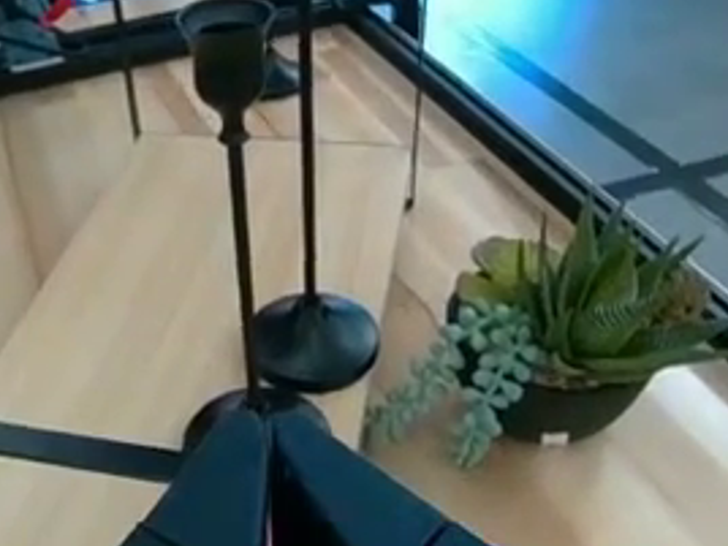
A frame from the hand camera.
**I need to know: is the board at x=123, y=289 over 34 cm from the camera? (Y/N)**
Y

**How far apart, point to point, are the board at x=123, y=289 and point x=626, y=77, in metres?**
2.399

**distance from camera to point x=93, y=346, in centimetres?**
45.6

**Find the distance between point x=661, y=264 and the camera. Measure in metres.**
0.410

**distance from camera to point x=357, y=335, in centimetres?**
45.4

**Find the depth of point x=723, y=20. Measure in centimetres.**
295.3

